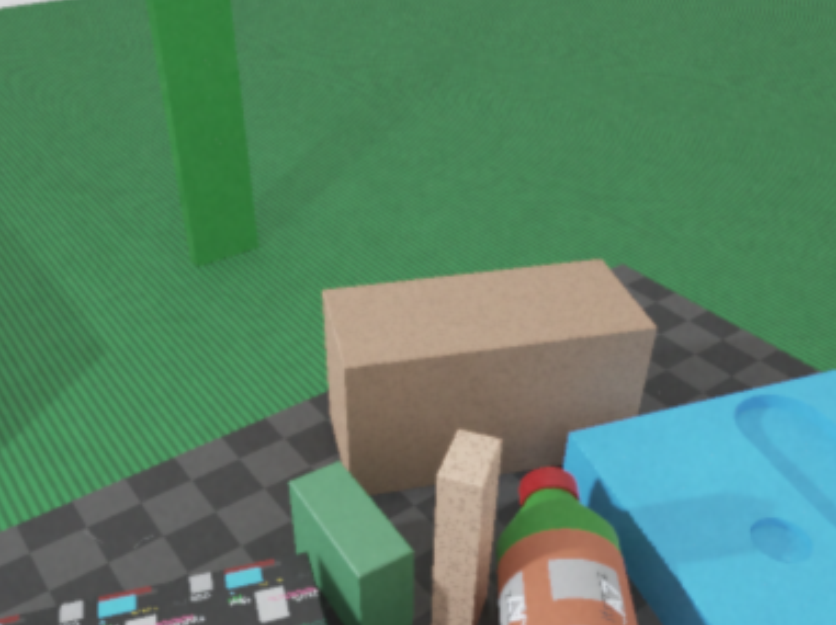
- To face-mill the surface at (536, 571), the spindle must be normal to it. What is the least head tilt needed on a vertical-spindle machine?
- About 32°
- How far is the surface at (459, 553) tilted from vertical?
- About 0°
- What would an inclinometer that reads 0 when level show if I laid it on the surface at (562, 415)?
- About 90°
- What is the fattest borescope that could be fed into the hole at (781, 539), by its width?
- About 2.9 centimetres
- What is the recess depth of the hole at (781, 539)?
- About 0.6 centimetres
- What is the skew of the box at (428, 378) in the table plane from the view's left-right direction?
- About 13°
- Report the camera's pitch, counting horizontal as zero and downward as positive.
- About 33°
